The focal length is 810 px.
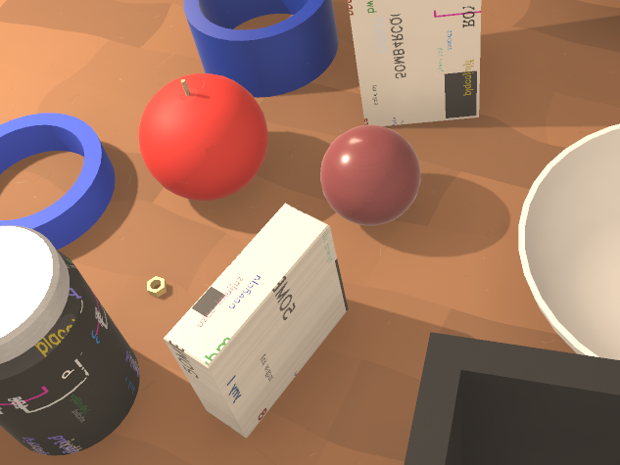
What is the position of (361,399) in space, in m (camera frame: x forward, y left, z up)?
(0.395, -0.025, -0.082)

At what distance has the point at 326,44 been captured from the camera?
1.740 ft

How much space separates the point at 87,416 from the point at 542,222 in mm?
239

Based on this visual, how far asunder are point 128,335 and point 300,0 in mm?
268

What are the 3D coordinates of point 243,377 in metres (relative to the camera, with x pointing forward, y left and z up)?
(0.363, 0.030, -0.065)

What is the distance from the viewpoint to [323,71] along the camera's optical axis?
54.1cm

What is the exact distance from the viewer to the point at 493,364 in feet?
0.87

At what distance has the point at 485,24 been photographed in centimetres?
54.5

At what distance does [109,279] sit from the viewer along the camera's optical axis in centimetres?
46.4

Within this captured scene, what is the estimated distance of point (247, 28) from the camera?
58.0 cm

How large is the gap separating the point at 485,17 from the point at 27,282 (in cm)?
35.9

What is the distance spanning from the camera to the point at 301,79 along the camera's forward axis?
1.740 ft

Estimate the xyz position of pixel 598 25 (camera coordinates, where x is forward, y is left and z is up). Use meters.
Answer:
(0.528, -0.190, 0.136)

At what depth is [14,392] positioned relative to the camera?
0.34m

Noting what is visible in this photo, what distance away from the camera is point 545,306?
0.36 m
